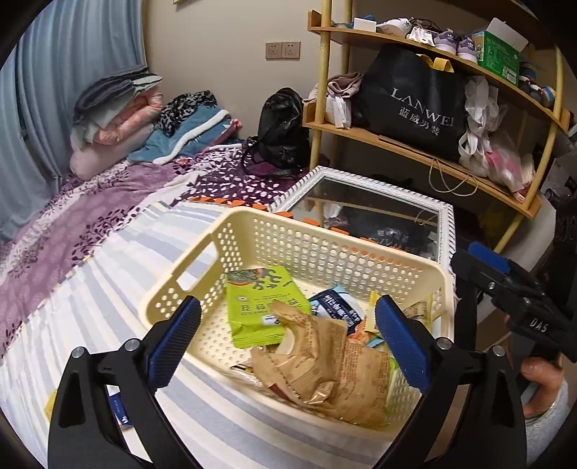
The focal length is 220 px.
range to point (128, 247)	41.6 centimetres
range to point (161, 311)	19.8 centimetres
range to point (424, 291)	22.9 centimetres
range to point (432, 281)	21.6 centimetres
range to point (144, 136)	97.6 centimetres
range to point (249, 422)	17.9 centimetres
